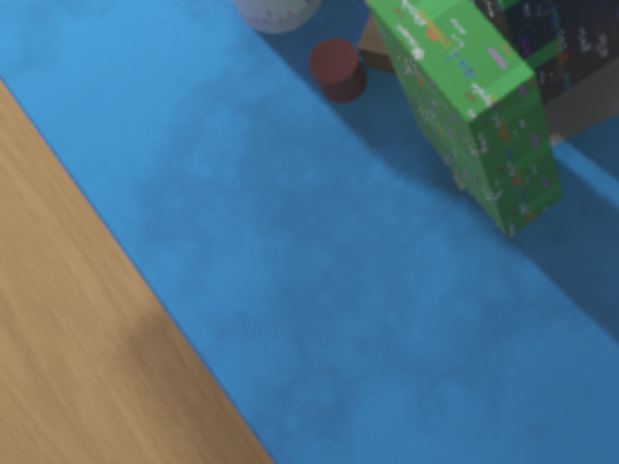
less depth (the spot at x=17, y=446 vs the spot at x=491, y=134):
spot at x=491, y=134
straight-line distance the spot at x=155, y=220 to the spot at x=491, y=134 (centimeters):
25.9
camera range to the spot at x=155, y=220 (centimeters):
90.4
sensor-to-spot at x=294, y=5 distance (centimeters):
90.8
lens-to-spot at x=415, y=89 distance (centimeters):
78.3
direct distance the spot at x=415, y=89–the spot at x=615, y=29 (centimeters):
13.8
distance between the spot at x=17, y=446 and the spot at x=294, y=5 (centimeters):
86.9
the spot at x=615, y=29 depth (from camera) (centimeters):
83.5
